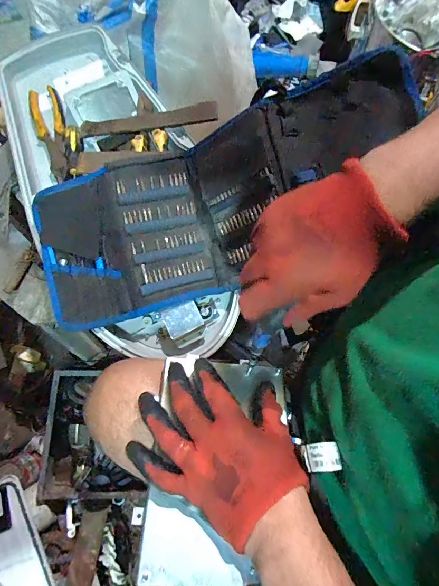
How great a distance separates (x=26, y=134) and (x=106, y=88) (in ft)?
0.508

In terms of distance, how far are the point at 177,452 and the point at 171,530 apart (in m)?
0.068

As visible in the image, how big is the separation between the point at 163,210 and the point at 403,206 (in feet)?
1.067

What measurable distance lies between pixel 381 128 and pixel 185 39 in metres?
0.413

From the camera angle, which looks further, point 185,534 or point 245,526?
point 185,534

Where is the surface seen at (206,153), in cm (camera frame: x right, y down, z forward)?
(-1.9, -19.5, 45.5)

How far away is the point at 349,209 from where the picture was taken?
218mm

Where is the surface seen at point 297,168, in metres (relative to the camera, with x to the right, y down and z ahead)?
(0.094, -0.149, 0.389)

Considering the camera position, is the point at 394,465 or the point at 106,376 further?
the point at 106,376

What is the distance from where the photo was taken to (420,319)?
256mm

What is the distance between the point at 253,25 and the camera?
38.30 inches

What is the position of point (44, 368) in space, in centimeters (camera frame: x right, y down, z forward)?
(-44.0, 18.8, 81.2)

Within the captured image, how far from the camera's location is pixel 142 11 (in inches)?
20.56

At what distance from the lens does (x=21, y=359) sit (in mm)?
810

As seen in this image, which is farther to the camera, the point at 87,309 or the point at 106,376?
the point at 87,309

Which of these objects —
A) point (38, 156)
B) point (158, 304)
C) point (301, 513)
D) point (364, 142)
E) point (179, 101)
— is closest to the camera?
point (301, 513)

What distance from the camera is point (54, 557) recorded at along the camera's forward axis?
2.146 feet

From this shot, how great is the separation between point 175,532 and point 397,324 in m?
0.258

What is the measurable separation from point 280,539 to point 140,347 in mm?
306

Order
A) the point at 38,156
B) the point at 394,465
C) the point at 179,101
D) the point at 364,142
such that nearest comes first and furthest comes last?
1. the point at 394,465
2. the point at 364,142
3. the point at 38,156
4. the point at 179,101

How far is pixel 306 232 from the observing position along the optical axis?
0.723 ft

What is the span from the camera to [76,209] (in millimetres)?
453

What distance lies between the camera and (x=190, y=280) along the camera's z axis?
457 millimetres
